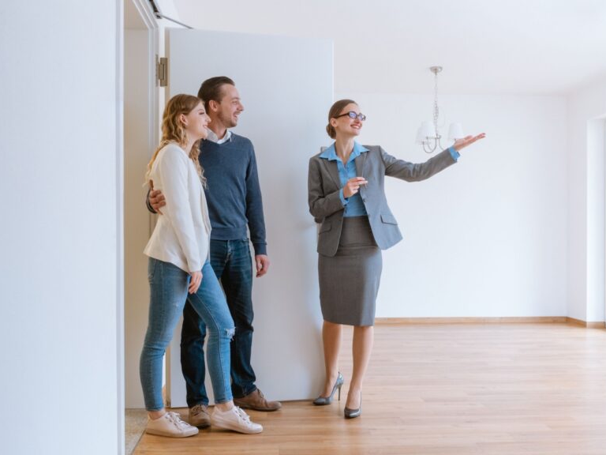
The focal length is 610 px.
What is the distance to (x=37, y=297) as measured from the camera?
1.06 metres

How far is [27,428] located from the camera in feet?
3.34

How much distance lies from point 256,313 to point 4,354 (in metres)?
1.97

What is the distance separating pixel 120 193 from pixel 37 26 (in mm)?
622

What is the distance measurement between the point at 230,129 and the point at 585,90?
14.2ft

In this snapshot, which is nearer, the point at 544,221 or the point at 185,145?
the point at 185,145

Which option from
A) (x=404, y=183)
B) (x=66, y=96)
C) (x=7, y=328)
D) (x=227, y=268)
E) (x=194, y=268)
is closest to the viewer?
(x=7, y=328)

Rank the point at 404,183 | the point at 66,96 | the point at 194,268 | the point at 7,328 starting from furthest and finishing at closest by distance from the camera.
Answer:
1. the point at 404,183
2. the point at 194,268
3. the point at 66,96
4. the point at 7,328

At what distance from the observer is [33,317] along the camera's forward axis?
1044mm

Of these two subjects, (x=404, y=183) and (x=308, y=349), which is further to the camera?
(x=404, y=183)

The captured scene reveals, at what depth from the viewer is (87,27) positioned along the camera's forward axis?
4.46 feet

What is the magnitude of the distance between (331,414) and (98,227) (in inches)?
64.6

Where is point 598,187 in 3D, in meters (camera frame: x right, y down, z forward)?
(2.84, -0.38, 5.79)

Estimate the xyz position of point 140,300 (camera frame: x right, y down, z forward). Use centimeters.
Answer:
(-75, 34, 281)

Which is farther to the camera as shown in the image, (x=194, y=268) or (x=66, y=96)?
(x=194, y=268)

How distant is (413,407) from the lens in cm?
281

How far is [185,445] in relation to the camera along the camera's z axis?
7.57ft

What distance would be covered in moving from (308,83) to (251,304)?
3.55 feet

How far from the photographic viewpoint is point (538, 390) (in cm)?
317

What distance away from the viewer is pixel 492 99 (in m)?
6.12

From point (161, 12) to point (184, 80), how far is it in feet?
1.24

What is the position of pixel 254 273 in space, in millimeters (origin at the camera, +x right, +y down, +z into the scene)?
(-231, 221, 2900)

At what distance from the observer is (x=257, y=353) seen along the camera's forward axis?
2876 millimetres
